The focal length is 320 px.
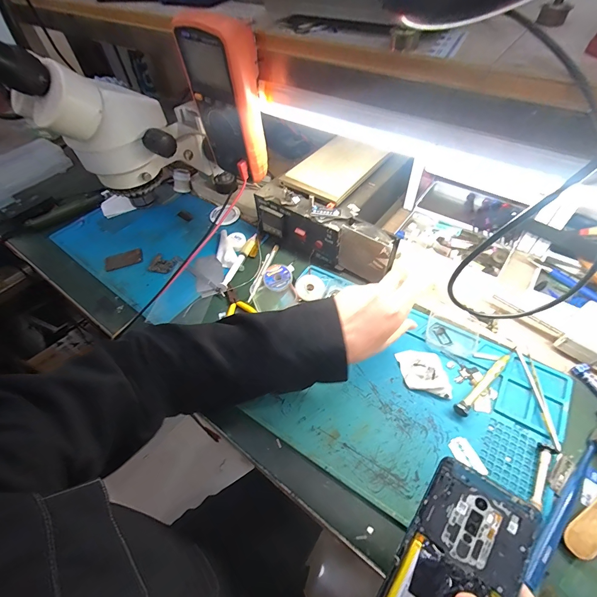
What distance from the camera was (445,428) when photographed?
362mm

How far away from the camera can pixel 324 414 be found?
379 mm

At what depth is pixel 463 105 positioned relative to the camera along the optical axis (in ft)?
0.882

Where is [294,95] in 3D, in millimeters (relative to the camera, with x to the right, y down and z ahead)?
(-5, -236, 368)

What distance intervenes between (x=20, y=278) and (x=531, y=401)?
114.2 centimetres

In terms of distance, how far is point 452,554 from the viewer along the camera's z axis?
0.237 meters

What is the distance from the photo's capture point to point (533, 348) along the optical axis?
0.415m

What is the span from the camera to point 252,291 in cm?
49.5

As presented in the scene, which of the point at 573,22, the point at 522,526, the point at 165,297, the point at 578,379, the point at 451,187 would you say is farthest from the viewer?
the point at 451,187

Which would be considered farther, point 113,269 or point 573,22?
point 113,269

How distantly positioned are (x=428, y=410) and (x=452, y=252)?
10.79 inches

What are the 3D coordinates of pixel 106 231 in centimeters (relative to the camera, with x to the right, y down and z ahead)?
(-36.4, -12.7, 60.1)

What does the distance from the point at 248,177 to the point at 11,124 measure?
761 millimetres

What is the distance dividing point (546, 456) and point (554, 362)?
0.422 feet

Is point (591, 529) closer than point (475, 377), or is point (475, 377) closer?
point (591, 529)

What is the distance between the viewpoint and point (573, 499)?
1.016 ft

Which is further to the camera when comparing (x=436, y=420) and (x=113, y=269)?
(x=113, y=269)

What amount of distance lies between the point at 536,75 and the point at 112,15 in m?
0.562

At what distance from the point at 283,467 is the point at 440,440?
0.177 m

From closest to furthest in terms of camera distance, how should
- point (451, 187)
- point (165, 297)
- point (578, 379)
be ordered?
point (578, 379)
point (165, 297)
point (451, 187)

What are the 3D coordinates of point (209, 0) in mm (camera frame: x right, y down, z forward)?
(-113, -379, 404)

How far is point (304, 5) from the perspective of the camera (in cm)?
30.4

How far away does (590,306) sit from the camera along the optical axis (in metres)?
0.405
